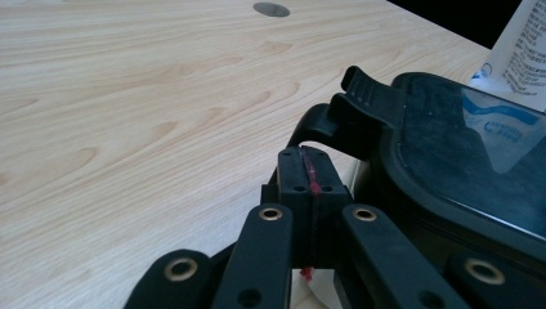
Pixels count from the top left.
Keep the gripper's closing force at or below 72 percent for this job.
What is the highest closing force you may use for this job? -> The highest closing force I may use is 72 percent.
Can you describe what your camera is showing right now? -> Your black gripper, with something red between its jaws, is over a pale wood-grain table beside a black object with a shiny lid, with a white and blue packet at the upper right and a round grey disc farther back.
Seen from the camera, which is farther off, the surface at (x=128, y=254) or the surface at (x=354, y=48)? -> The surface at (x=354, y=48)
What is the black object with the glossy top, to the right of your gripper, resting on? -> It is resting on a light wood-grain tabletop.
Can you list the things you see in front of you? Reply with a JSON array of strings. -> ["black gripper jaws", "black object with a glossy lid", "white packet with blue print", "wood-grain tabletop", "round grey disc in the tabletop"]
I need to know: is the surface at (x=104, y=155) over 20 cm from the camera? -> No
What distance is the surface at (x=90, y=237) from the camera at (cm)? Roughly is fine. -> 13 cm
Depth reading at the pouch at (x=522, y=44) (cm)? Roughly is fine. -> 19 cm
